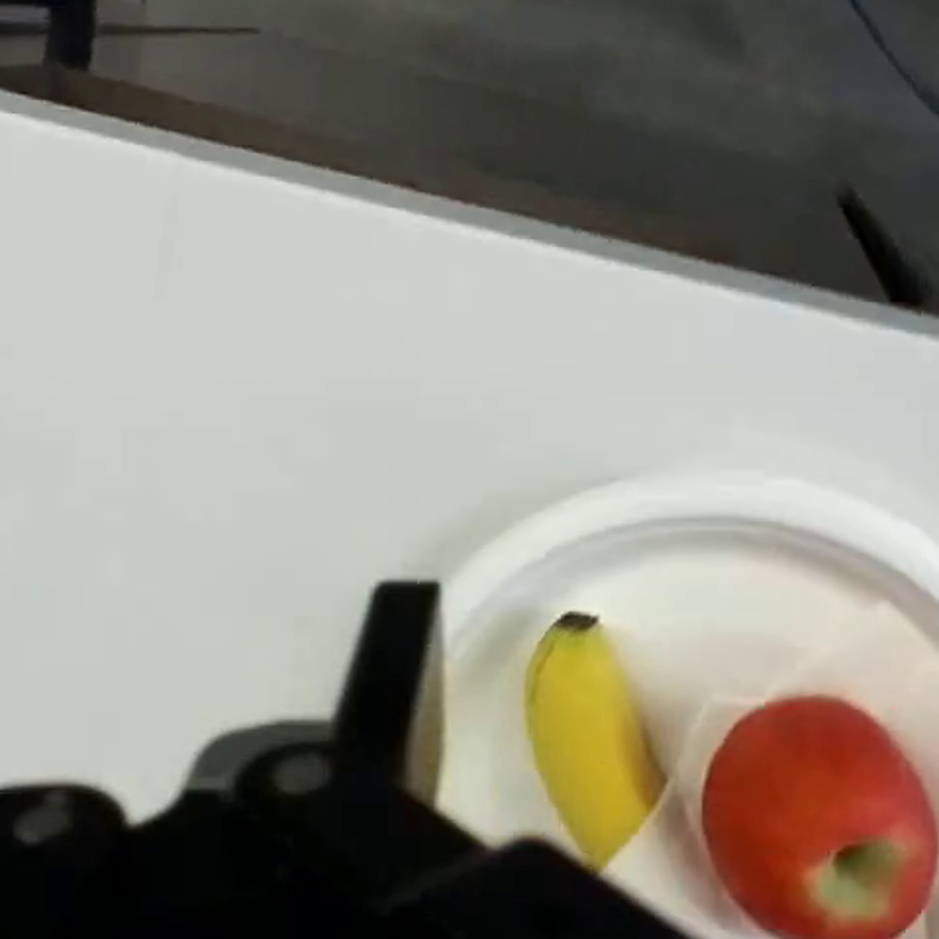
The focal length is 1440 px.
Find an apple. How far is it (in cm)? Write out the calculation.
Position in the image: (808, 812)
Edge pixels: (700, 822), (938, 822)
Span in pixels = 938 - 700 = 238 px
Physical span ≈ 6.9 cm
Depth = focal length · physical span / span in pixels = 1440 · 6.9 / 238 = 41.7 cm
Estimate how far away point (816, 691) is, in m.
0.461
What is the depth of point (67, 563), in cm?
48.5
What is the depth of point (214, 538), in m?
0.476
